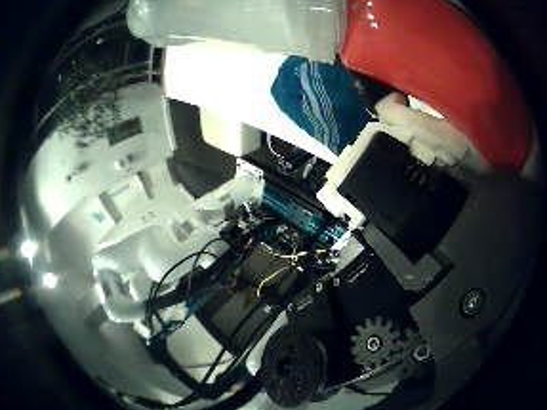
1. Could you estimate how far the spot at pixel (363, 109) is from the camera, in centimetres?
21.4
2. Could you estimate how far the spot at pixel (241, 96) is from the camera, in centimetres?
44.8
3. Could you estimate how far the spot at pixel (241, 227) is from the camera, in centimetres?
70.1
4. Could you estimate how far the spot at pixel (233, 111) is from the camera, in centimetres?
50.6
